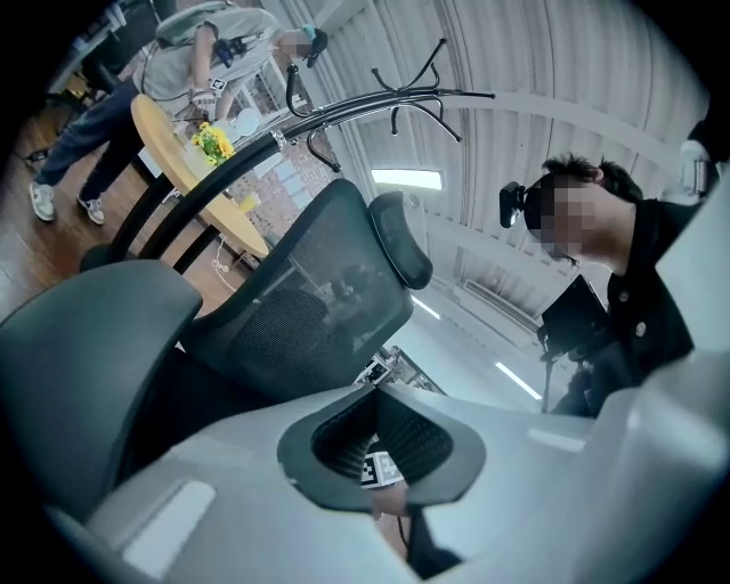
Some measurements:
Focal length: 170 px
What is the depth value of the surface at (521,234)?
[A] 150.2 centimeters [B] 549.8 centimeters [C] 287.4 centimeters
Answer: [A] 150.2 centimeters
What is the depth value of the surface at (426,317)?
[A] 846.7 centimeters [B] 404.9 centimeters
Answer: [B] 404.9 centimeters
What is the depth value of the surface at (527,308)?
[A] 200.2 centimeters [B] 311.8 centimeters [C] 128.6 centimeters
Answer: [A] 200.2 centimeters
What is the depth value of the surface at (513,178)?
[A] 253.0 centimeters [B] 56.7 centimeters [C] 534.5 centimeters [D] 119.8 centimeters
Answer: [D] 119.8 centimeters
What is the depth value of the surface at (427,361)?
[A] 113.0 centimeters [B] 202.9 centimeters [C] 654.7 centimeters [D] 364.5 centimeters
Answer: [D] 364.5 centimeters
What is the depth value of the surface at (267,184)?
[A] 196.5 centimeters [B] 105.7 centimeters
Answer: [A] 196.5 centimeters
